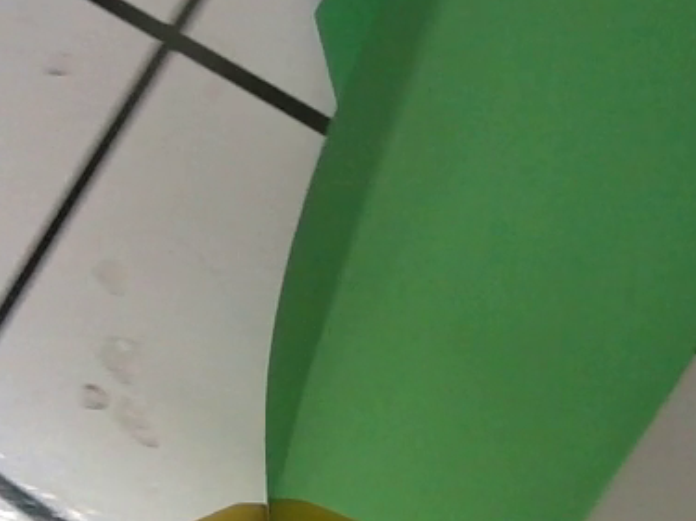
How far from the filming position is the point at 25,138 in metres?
0.151

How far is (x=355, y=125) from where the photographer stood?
151 millimetres

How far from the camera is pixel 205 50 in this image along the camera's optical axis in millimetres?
154

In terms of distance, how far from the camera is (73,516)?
14.5 centimetres

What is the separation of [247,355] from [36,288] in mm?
47

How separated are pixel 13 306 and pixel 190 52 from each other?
0.066m

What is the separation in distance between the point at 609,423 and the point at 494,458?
23 millimetres

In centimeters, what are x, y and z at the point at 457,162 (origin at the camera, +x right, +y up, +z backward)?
(2.1, 2.0, -15.1)

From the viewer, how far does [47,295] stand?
0.149 meters

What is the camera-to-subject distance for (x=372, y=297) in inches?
5.87

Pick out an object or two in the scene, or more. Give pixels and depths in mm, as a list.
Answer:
- green paper [550,193]: 151 mm

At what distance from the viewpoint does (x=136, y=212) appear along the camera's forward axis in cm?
15.1

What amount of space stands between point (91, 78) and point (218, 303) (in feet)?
0.183

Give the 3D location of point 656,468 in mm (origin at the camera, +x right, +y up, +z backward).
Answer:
(59, -40, -150)

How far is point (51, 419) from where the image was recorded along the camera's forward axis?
14.7cm
